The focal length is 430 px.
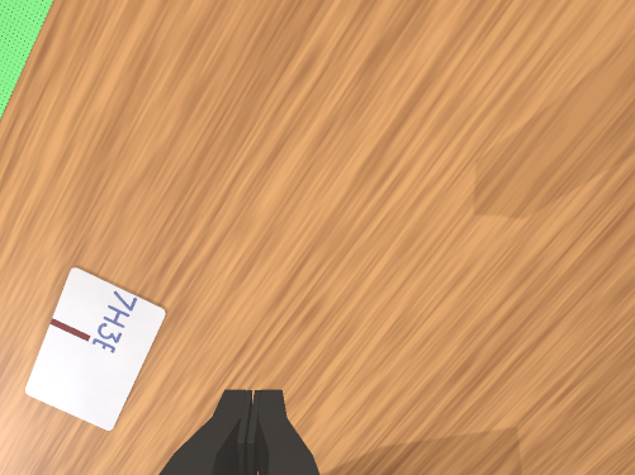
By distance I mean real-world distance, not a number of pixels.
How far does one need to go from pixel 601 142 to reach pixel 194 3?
0.633ft

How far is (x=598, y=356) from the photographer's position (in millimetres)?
232

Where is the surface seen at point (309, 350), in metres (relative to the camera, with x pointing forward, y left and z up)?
(0.229, 0.005, -0.060)

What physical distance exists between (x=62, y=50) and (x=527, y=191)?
22.5 cm

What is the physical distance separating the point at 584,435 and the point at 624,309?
2.93 inches

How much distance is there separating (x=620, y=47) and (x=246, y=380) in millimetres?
236

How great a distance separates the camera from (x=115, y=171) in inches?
8.04

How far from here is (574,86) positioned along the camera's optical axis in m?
0.199

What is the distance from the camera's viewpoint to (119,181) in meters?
0.206

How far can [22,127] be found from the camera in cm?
19.8

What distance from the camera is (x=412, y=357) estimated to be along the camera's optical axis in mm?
231

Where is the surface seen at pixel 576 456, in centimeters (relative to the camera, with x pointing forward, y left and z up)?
(24.7, -14.2, -12.2)

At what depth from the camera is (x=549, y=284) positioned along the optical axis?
0.222 meters

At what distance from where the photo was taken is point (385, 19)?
191 millimetres
